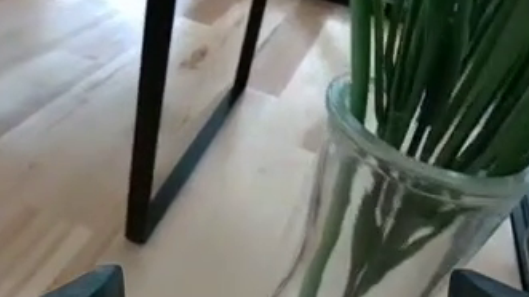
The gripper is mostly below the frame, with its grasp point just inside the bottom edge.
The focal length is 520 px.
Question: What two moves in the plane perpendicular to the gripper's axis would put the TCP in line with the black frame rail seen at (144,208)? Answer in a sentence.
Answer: To line the gripper up with the black frame rail seen at (144,208) in its own frame, it should move 6.0 cm to the left and 3.2 cm down.

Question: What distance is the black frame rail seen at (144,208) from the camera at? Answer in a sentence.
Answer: Along the camera's viewing axis, the black frame rail seen at (144,208) is 25.1 cm out.

